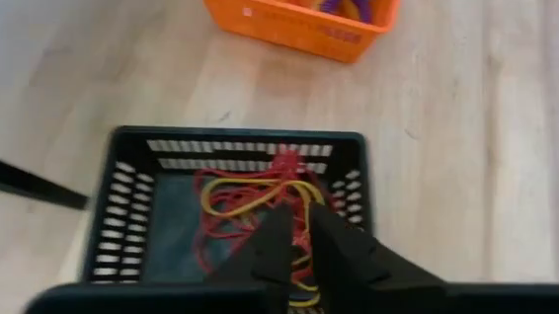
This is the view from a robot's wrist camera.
Now find how far the black basket @ (127, 210) is from the surface at (114, 192). (Unit: inches) Just the number. 0.7
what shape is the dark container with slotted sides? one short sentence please it's roughly rectangular.
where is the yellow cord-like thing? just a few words in the black basket
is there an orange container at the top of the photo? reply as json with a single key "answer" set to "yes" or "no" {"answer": "yes"}
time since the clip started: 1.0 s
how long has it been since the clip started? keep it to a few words 1.0 s
How far is the surface at (20, 7) located from the surface at (520, 113), in inches? Just the number. 18.0
Are the camera and the surface at (20, 7) less than 4.8 inches apart? no
